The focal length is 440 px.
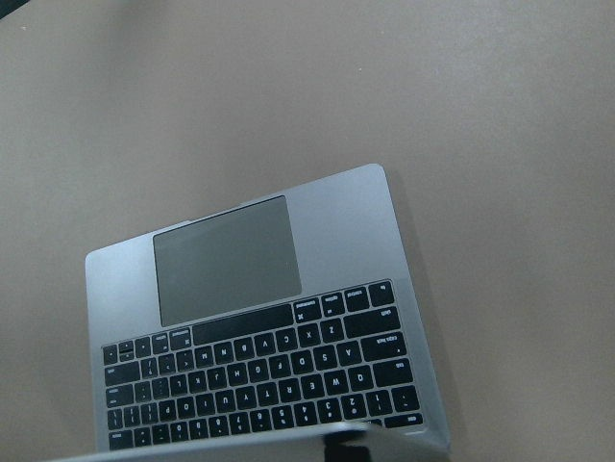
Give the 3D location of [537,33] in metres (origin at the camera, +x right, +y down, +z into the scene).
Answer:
(0.172, -0.147, 0.333)

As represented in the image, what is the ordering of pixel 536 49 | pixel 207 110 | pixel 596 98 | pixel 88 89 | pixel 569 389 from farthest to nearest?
pixel 88 89 → pixel 207 110 → pixel 536 49 → pixel 596 98 → pixel 569 389

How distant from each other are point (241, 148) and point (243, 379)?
0.201 m

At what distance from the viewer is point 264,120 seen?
1.325 ft

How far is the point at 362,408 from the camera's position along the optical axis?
1.050 ft

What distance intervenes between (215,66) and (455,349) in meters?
0.335

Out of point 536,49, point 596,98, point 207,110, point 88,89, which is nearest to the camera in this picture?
point 596,98

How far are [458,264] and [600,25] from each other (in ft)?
0.654

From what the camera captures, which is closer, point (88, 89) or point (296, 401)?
point (296, 401)

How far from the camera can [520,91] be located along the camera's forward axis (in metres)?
0.330

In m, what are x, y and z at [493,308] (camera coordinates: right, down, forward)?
(0.129, 0.055, 0.310)

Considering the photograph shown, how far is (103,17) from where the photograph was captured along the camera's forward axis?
505 mm

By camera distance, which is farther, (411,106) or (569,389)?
(411,106)

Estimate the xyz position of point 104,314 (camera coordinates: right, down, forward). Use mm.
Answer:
(-193, 80, 419)

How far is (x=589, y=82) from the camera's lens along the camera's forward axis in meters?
0.314

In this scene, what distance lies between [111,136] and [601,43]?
0.444 meters

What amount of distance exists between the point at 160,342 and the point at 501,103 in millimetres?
340

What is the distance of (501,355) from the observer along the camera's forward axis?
303mm

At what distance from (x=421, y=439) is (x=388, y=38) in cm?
31.3

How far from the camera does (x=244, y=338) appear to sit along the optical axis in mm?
362

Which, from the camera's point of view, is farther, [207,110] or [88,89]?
[88,89]

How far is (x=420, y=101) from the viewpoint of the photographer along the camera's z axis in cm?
35.5

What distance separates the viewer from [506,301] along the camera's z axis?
0.308 meters
